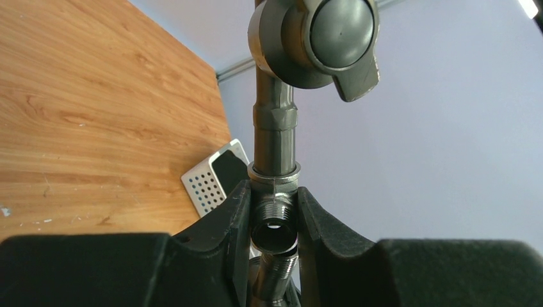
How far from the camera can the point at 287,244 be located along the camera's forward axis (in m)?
0.128

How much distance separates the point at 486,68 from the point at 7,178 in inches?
41.29

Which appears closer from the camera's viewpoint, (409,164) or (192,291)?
(192,291)

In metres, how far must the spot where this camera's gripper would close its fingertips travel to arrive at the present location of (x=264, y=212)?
0.025

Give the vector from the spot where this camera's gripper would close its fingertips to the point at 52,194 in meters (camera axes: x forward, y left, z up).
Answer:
(0.191, 0.279, -0.029)

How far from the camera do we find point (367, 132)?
858mm

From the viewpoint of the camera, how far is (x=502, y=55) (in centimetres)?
76.6

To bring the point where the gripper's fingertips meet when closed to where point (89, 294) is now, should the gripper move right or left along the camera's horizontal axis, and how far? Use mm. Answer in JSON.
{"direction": "left", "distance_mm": 20}

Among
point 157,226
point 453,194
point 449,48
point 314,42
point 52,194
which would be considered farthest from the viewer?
point 449,48

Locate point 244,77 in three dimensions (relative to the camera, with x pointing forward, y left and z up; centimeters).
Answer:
(102.8, 11.9, 29.5)

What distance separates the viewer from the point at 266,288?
0.502 feet

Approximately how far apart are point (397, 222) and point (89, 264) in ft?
2.858

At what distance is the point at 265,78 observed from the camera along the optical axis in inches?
4.73

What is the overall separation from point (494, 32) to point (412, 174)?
468mm

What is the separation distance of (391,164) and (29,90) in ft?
2.696

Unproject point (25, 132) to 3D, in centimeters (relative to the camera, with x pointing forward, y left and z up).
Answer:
(33.5, 30.8, 3.0)

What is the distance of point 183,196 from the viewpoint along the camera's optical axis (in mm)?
582

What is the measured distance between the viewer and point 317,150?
35.48 inches

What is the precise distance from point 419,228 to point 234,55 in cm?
80.7

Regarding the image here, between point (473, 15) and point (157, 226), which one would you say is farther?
point (473, 15)

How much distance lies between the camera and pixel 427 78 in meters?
0.823

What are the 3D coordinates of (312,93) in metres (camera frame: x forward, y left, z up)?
(0.933, -0.123, 0.214)

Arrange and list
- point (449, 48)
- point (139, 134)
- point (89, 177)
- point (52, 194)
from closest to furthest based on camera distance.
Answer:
point (52, 194) < point (89, 177) < point (139, 134) < point (449, 48)

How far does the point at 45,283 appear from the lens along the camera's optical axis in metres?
0.031

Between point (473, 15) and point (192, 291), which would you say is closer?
point (192, 291)

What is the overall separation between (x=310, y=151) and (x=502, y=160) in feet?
1.731

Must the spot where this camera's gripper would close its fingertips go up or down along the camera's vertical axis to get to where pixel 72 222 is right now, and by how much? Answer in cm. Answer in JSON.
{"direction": "down", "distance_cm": 6.7}
